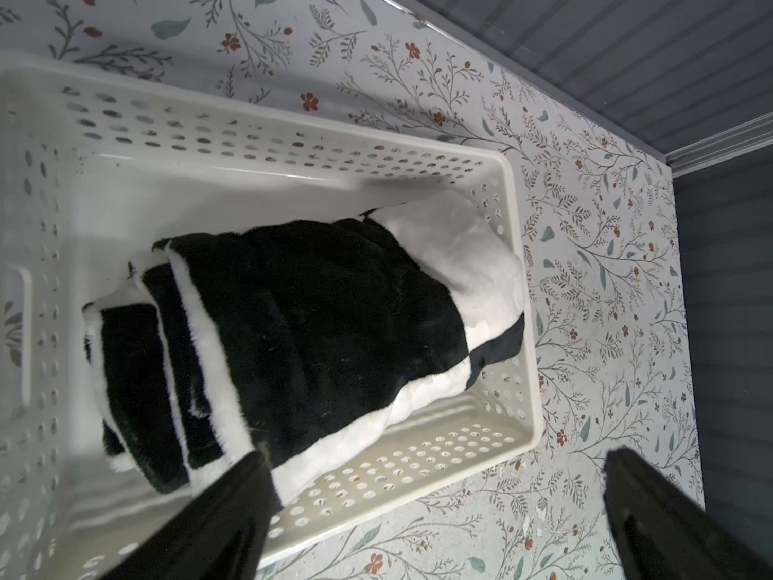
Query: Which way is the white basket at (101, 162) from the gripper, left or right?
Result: left
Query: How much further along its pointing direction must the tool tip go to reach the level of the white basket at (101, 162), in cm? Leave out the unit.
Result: 18.0
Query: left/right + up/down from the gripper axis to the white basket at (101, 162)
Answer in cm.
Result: 22.8 to the left, then 4.3 up
